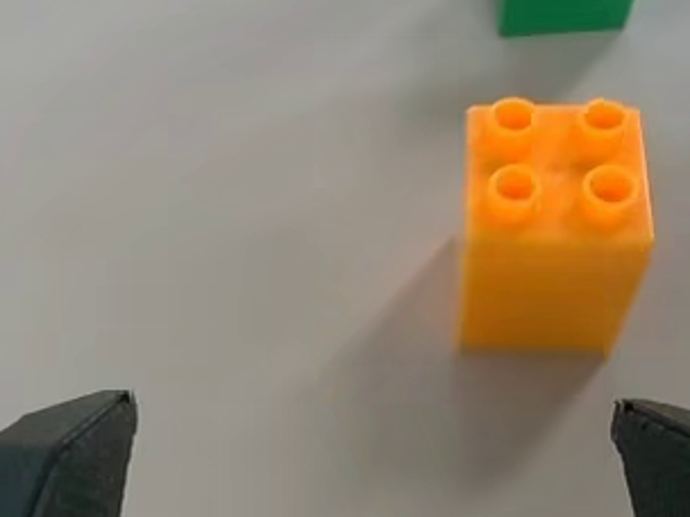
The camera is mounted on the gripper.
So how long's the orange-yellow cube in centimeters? 4.7 centimetres.
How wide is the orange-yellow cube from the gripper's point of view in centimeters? 3.2 centimetres.
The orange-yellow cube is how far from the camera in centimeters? 16.1 centimetres.
